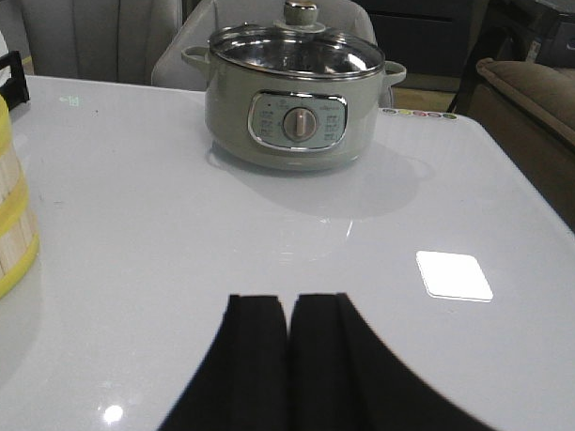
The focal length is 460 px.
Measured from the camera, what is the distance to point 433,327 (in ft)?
1.350

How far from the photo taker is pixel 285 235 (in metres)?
0.504

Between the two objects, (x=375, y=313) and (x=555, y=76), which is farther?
(x=555, y=76)

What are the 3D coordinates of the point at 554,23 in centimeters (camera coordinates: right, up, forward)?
(91.4, 65.9, 158.6)

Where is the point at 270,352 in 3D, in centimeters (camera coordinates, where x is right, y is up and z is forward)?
(-0.4, -2.8, 9.5)

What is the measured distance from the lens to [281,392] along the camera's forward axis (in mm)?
85

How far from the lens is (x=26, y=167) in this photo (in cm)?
57.2

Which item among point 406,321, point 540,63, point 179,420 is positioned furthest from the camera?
point 540,63

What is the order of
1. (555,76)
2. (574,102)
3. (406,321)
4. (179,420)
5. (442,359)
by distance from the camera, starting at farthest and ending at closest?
(555,76) > (574,102) > (406,321) > (442,359) > (179,420)

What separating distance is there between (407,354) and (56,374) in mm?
269

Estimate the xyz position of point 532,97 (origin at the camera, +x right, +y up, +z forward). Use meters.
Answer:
(0.697, 0.338, 1.328)

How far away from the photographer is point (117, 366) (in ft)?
1.152

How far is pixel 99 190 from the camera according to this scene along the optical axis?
548 millimetres

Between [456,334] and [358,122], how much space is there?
0.956 feet

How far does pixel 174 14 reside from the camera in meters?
1.300

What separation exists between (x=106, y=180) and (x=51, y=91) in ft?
1.064

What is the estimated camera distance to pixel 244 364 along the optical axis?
9.0 centimetres

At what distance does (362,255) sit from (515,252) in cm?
18.1

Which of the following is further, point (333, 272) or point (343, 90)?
point (343, 90)

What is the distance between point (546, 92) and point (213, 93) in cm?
109.1

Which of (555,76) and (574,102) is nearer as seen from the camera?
(574,102)

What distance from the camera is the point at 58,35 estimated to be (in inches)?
55.47

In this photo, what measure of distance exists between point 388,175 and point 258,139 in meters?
0.200
